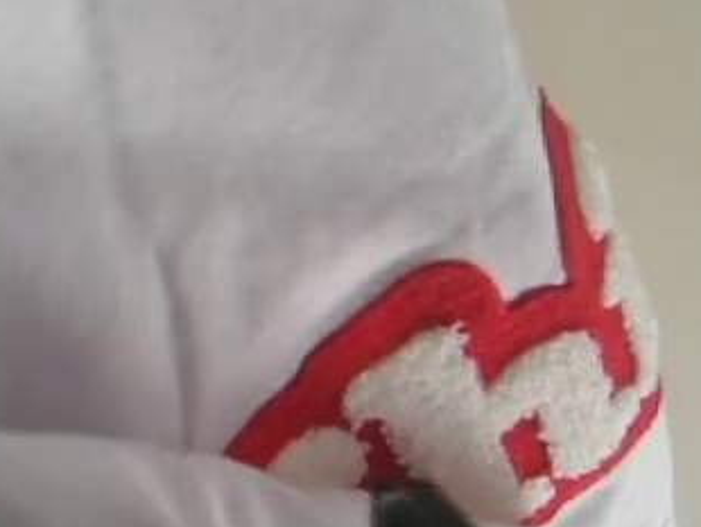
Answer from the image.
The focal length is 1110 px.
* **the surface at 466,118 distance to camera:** 19.5 cm
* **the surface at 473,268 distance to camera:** 19.4 cm
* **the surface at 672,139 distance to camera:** 34.5 cm
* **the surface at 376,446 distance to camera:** 18.0 cm
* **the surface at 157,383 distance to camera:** 16.0 cm
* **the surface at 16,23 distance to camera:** 13.5 cm
